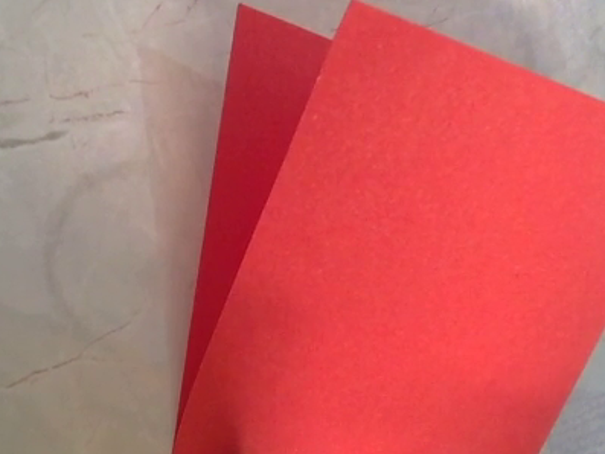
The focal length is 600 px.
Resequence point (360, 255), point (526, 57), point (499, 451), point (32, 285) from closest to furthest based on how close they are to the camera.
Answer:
point (32, 285), point (360, 255), point (499, 451), point (526, 57)

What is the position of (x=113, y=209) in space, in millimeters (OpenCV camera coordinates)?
(-23, -2, 72)

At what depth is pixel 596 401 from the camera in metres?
0.192

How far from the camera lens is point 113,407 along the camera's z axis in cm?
7.5

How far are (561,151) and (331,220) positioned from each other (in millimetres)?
39

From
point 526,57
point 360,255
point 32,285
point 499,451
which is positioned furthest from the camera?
point 526,57

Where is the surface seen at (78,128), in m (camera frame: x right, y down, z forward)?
(-0.026, -0.011, 0.068)

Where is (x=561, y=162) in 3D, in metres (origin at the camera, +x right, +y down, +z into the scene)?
(0.040, -0.010, 0.099)

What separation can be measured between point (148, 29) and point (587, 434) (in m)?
0.183

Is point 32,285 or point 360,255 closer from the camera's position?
point 32,285

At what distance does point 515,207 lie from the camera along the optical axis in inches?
3.85

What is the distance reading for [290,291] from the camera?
86 millimetres

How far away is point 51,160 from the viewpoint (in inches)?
2.60

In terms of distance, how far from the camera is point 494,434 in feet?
0.357

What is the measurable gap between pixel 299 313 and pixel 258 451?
0.022m

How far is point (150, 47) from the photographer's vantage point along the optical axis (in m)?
0.073

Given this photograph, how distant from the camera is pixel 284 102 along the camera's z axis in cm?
8.4

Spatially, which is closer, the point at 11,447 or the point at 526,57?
the point at 11,447

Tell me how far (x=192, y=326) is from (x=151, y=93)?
0.104ft

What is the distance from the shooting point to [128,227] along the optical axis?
0.243 ft

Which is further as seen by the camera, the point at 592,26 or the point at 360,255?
the point at 592,26

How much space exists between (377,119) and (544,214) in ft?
0.113
